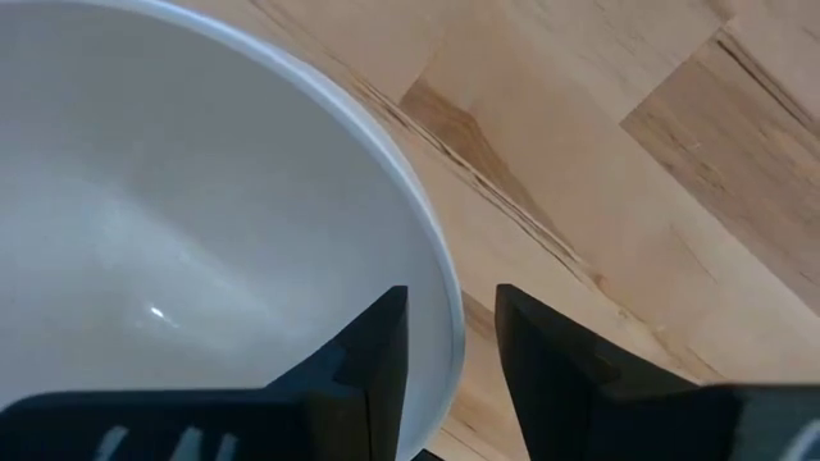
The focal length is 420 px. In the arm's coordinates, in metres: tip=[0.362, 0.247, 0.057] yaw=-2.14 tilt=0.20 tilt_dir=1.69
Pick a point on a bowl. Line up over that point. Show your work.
Bowl: pixel (192, 243)
Spot straight below the gripper: (458, 301)
Gap right in the picture ≈ -0.098 m
Gap up in the picture ≈ -0.008 m (measured in the arm's xy plane; from this camera angle, the point appears above the landing spot)
Picture right, in the arm's axes = (cos(yaw), sin(yaw)) = (cos(-2.14), sin(-2.14)) = (-0.539, -0.842)
Picture up, in the arm's axes = (-sin(yaw), cos(yaw)) = (0.842, -0.539)
Move = gap right × picture right + gap up × picture up = -0.098 × (-0.539, -0.842) + (-0.008) × (0.842, -0.539) = (0.046, 0.087) m
New position = tip + move = (0.362, 0.247) + (0.046, 0.087) = (0.408, 0.334) m
Length of the move = √(0.046² + 0.087²) = 0.098 m
Lined up to begin with (within 0.02 m)? 0.098 ≥ 0.02, so no
